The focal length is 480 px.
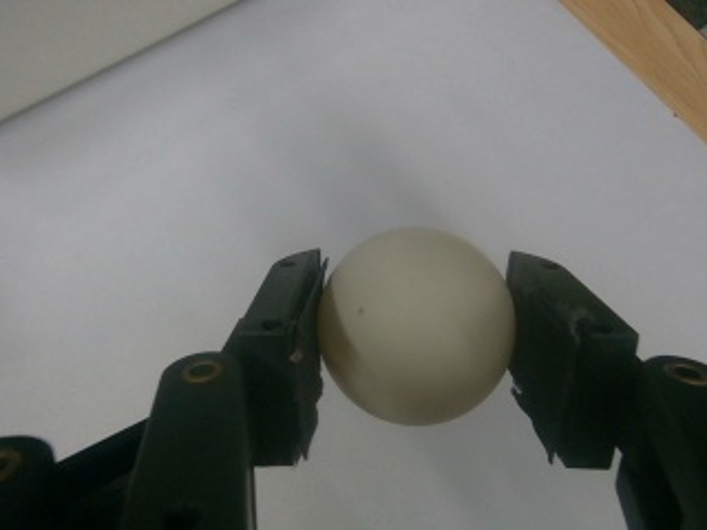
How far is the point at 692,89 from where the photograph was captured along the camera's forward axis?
0.334 metres

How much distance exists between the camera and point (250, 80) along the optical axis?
275 millimetres

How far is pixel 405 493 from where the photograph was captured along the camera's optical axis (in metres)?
0.224

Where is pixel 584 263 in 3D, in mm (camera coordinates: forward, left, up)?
(266, -130, 1)

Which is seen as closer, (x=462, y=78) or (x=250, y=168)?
(x=250, y=168)

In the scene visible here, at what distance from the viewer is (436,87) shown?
0.945ft

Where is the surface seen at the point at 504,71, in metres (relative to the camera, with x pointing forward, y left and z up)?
(0.297, -0.095, 0.121)

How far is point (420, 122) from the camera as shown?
0.280m

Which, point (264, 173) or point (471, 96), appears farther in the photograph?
point (471, 96)

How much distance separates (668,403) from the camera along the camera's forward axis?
5.9cm

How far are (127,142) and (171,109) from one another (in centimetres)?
3.0

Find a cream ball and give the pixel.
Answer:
[412,316]

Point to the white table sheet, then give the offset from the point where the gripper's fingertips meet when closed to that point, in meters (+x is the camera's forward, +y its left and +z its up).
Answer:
(122,221), offset (0.133, 0.128, 0.028)

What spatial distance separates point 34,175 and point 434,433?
0.239 m

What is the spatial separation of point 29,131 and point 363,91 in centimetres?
17.9

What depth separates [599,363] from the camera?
2.74 inches

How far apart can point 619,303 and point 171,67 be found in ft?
0.929

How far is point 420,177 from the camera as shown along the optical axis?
27.0 centimetres

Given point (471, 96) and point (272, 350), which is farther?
point (471, 96)
